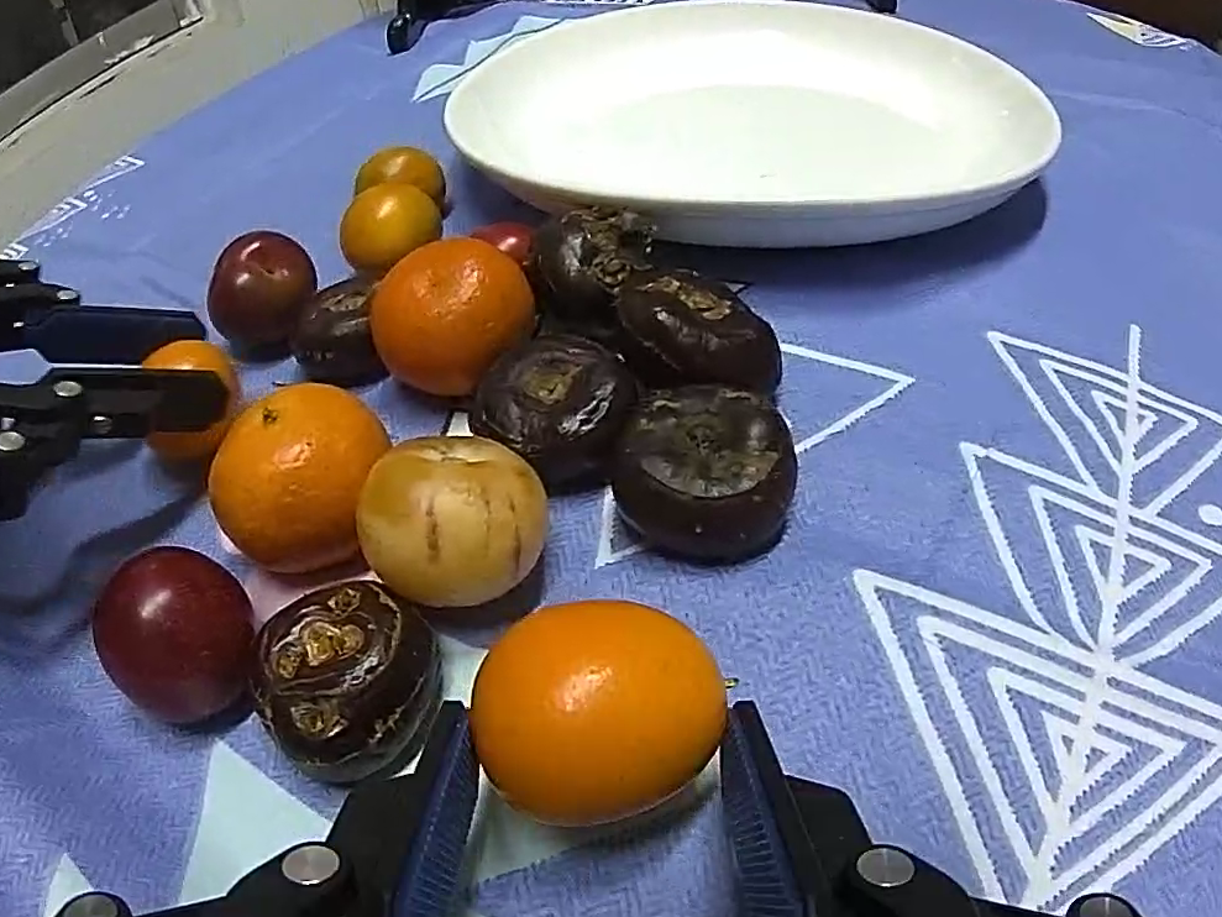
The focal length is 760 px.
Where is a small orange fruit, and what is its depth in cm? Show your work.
Position in the image: (456, 304)
Edges: (390, 372), (505, 254)
Size in pixels = √((505 - 390)² + (372 - 254)²) = 165 px
Actual size ≈ 4.4 cm
Depth = focal length · actual size / size in pixels = 760 · 4.4 / 165 = 20.3 cm
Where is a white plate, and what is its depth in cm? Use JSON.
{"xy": [730, 120], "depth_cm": 30.0}
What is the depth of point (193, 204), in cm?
35.3
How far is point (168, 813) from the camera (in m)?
0.138
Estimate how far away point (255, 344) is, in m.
0.236
